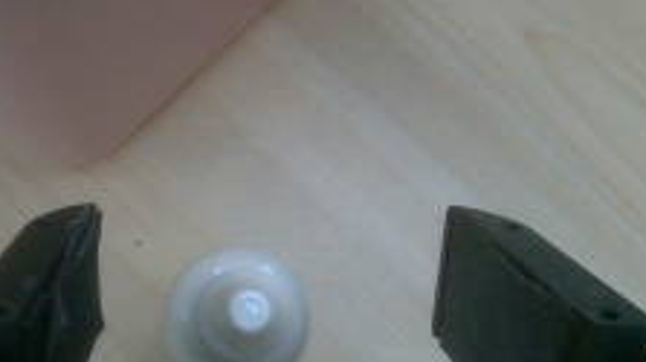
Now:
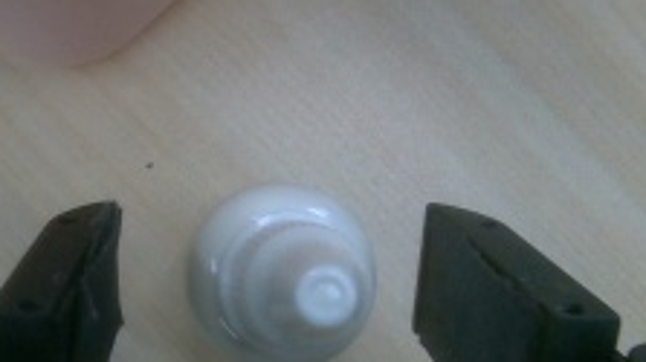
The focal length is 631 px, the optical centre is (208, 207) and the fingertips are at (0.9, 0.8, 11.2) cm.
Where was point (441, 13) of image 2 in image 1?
[367, 109]
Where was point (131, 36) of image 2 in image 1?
[120, 139]
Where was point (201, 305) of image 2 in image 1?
[179, 351]
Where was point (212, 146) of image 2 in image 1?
[189, 225]
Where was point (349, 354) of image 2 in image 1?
out of view
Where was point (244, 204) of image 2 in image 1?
[208, 261]
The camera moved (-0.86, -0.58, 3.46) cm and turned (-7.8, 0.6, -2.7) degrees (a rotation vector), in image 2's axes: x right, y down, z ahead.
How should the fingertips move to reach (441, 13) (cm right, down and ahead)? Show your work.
In image 1: (367, 109)
Lens distortion: small
Corrected for the turn = (367, 109) rotated by (7.8, -0.6, 2.7) degrees = (371, 27)
Parallax in x = 371 - 441 = -70 px
Pixels from centre = 371 - 208 = 163 px
Depth = (focal length × move right - pixels from centre × move ahead) / parallax = (631 × (-0.86) - 163 × 3.46) / (-70) = (-542.66 - 563.98) / (-70) = -1106.64 / (-70) = 15.8 cm
Right of the camera = (x - centre x) × depth / focal length = (441 - 208) × 15.8 / 631 = 5.8 cm
Down from the camera = (y - centre y) × depth / focal length = (13 - 207) × 15.8 / 631 = -4.9 cm
From the fingertips = (right, down, depth) - fingertips = (5.8, -4.9, 15.8) - (0.9, 0.8, 11.2) = (4.9, -5.7, 4.6) cm
Between the fingers? no
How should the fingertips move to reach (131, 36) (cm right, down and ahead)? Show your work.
In image 1: (120, 139)
Lens distortion: small
Corrected for the turn = (120, 139) rotated by (7.8, -0.6, 2.7) degrees = (116, 46)
Parallax in x = 116 - 131 = -15 px
Pixels from centre = 116 - 208 = -92 px
Depth = (focal length × move right - pixels from centre × move ahead) / parallax = (631 × (-0.86) - (-92) × 3.46) / (-15) = (-542.66 - (-318.32)) / (-15) = -224.34 / (-15) = 15.0 cm
Right of the camera = (x - centre x) × depth / focal length = (131 - 208) × 15.0 / 631 = -1.8 cm
Down from the camera = (y - centre y) × depth / focal length = (36 - 207) × 15.0 / 631 = -4.1 cm
From the fingertips = (right, down, depth) - fingertips = (-1.8, -4.1, 15.0) - (0.9, 0.8, 11.2) = (-2.7, -4.9, 3.8) cm
Between the fingers? no
